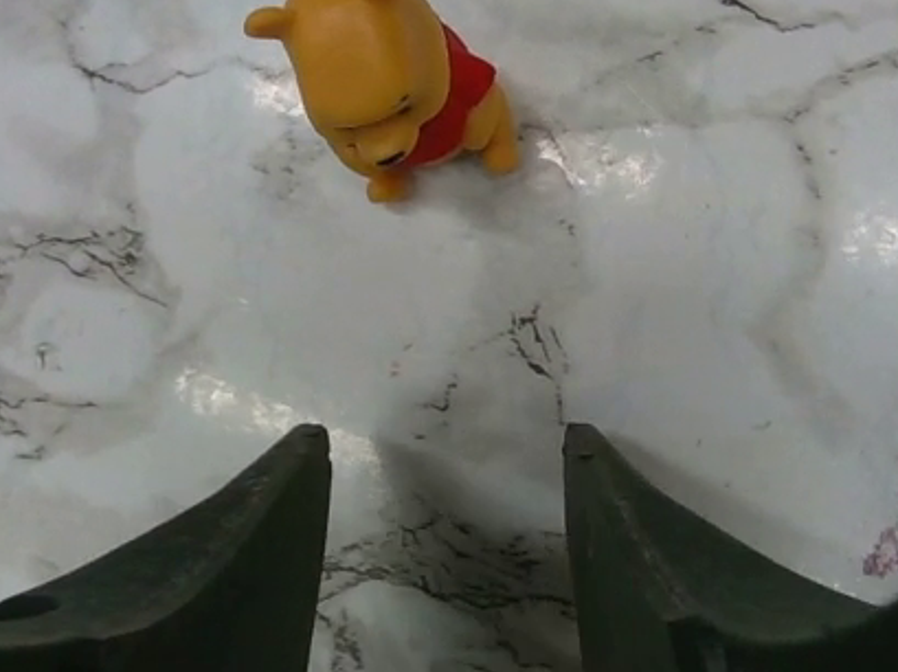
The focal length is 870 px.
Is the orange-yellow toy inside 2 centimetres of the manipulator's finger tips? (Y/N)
N
